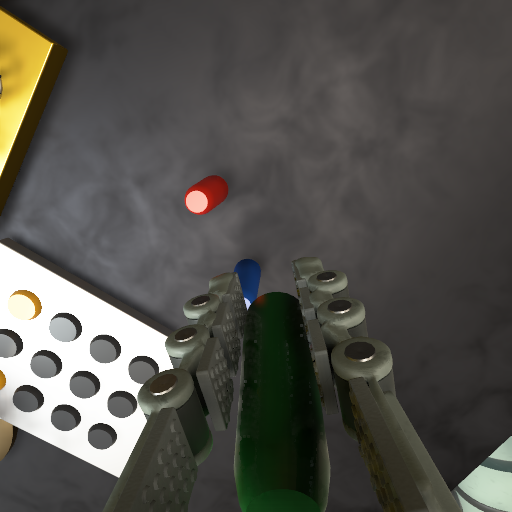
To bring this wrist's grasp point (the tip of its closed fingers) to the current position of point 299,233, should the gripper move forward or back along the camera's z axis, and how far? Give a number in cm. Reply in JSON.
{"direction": "forward", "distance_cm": 24.2}

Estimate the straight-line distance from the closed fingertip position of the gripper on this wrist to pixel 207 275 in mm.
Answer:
268

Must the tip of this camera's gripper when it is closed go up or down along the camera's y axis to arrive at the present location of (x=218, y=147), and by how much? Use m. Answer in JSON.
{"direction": "up", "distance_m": 0.135}

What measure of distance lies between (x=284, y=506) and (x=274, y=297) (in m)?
0.090

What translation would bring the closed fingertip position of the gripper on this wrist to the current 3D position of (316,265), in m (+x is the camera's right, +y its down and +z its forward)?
(0.020, -0.017, 0.001)

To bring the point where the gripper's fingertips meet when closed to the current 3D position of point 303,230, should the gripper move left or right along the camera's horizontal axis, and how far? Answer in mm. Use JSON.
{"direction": "right", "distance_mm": 47}

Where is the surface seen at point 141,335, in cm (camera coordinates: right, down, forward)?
(-13.6, 9.4, 41.4)

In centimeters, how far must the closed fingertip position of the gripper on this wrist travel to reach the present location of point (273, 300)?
1.2

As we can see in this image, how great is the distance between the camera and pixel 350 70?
342 mm

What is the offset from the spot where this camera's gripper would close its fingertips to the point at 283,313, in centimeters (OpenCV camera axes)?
(0.6, 0.3, 0.0)

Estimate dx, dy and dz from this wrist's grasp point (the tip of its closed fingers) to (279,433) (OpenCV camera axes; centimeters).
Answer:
(0.1, 2.4, -5.8)

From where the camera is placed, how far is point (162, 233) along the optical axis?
396mm

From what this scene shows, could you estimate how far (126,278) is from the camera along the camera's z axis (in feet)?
1.356

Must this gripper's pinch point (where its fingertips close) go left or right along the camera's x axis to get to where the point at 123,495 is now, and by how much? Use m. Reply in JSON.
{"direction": "left", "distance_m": 0.031}

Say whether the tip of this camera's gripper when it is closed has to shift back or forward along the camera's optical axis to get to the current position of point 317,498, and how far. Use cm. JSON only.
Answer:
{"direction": "back", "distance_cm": 6.6}

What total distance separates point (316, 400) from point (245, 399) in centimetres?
2.2

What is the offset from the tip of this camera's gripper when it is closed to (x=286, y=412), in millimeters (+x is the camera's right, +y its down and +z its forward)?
(3, 22, -51)

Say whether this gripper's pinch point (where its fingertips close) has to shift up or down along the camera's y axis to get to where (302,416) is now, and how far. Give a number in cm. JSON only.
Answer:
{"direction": "down", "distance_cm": 2.3}

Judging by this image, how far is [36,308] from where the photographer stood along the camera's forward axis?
0.402 meters
